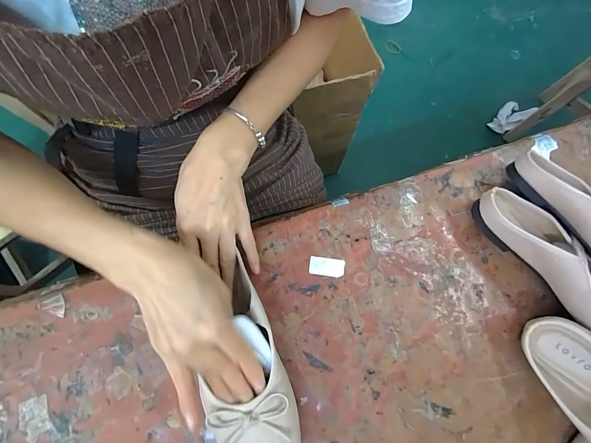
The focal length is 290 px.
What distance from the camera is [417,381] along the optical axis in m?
0.32

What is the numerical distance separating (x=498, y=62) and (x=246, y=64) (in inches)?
62.97

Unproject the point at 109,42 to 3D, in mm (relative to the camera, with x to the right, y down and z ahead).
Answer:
(-94, -90, 148)

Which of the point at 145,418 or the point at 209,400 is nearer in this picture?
the point at 209,400

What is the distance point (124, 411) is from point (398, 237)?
34.9 centimetres

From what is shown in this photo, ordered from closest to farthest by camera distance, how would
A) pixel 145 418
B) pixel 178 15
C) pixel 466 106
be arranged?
pixel 178 15, pixel 145 418, pixel 466 106

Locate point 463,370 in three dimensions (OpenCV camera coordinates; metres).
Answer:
(0.182, 0.161, 0.318)

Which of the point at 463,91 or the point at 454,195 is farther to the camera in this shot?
the point at 463,91

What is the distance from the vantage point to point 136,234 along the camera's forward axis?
0.806 feet

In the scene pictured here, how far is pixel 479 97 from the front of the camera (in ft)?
4.25

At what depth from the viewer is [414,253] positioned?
0.35m

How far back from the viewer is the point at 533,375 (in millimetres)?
316

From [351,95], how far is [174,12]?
0.64 m

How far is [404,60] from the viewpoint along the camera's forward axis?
131.5 centimetres

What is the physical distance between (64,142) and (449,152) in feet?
3.90

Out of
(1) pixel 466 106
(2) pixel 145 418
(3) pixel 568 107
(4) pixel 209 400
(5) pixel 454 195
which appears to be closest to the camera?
(4) pixel 209 400

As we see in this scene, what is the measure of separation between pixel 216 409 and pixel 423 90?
1419 millimetres

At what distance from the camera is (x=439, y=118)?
123.0cm

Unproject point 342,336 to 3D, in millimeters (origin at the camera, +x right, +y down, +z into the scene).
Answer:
(52, 127, 324)

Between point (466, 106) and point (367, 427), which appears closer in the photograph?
point (367, 427)

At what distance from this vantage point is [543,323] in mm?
295

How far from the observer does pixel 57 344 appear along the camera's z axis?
12.33 inches

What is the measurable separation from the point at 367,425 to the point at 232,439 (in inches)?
5.41
